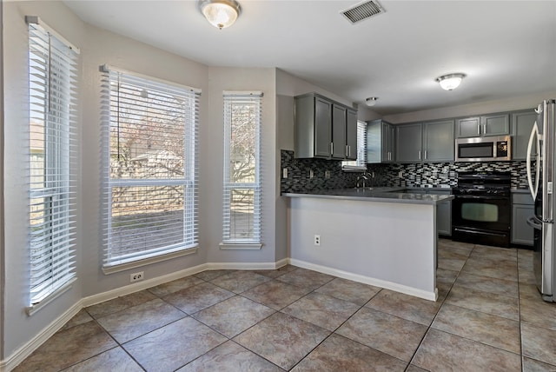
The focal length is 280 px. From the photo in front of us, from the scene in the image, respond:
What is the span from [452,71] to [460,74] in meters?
0.15

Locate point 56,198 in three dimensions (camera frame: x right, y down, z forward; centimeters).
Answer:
(-164, 9, 204)

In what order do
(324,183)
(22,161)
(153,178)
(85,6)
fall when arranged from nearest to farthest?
(22,161), (85,6), (153,178), (324,183)

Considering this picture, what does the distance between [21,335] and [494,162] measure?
6.22m

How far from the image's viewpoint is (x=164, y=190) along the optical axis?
2.83 metres

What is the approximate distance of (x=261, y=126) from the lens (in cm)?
324

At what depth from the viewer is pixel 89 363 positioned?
1.64m

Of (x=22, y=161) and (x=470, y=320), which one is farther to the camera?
(x=470, y=320)

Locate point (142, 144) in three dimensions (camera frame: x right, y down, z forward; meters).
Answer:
(-1.30, -0.40, 2.64)

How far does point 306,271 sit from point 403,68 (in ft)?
8.74

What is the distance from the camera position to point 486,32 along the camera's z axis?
95.9 inches

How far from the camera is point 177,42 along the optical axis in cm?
264

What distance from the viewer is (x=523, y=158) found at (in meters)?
4.24

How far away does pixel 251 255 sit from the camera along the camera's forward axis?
327cm

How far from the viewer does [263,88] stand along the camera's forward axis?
10.6 ft

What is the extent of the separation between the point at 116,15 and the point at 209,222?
2.12 metres

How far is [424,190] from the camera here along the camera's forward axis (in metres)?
5.18

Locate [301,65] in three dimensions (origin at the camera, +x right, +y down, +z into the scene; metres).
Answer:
(0.28, -1.39, 3.19)

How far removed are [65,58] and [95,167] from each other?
85cm

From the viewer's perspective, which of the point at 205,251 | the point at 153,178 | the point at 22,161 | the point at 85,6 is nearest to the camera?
the point at 22,161

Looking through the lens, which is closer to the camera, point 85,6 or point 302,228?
point 85,6

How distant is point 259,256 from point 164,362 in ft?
5.59

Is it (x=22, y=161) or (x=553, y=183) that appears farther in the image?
(x=553, y=183)
